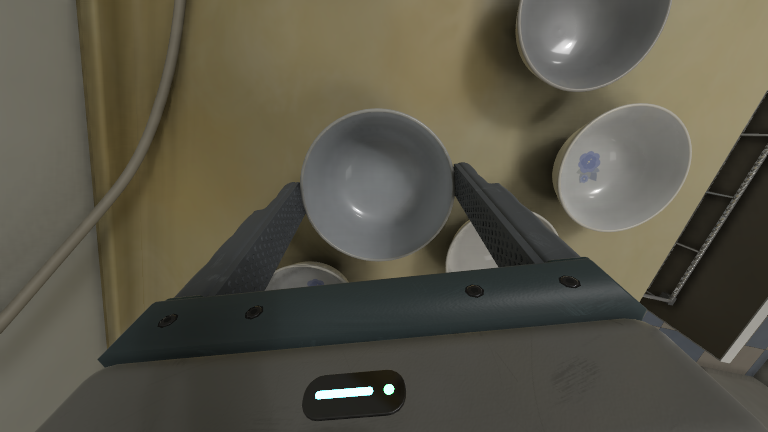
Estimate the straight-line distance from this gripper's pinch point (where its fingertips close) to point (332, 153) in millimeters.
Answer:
50

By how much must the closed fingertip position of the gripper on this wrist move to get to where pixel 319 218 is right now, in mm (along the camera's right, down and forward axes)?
(-46, 23, 9)

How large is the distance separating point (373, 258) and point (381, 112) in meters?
0.11

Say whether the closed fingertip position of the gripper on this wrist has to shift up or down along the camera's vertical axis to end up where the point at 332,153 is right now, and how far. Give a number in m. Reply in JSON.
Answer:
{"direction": "up", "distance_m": 0.029}

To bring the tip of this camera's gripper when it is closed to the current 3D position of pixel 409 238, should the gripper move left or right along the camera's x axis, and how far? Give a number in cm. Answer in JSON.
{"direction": "right", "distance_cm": 2.6}

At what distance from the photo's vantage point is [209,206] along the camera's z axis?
1.017 ft

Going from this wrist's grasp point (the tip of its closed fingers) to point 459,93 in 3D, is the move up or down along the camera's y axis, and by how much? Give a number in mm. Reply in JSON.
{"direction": "up", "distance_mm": 100}

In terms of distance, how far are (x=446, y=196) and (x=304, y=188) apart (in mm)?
105

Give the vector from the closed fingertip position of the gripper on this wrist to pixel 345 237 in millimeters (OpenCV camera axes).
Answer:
(-27, 39, 20)

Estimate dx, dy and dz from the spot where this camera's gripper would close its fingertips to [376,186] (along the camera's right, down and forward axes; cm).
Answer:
(-0.2, -0.5, 4.1)

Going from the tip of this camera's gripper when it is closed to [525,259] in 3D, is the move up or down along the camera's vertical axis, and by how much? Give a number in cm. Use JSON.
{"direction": "down", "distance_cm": 3.7}

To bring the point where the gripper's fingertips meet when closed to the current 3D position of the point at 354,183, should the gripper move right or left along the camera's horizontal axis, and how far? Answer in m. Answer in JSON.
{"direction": "left", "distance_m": 0.022}

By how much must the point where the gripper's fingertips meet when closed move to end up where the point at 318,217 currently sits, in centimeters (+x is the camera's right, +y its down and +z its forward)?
(-4.6, 2.2, 0.8)

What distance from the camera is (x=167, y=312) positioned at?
0.256 feet

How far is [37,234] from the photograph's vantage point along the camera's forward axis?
23.1 centimetres

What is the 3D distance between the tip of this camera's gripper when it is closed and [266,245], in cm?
9.4

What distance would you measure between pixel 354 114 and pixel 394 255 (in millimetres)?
108

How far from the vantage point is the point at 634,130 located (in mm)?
255

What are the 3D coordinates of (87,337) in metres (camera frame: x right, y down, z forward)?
(-0.320, 0.131, 0.298)

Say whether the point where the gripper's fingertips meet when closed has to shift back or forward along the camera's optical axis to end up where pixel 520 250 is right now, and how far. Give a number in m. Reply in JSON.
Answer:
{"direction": "back", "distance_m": 0.103}
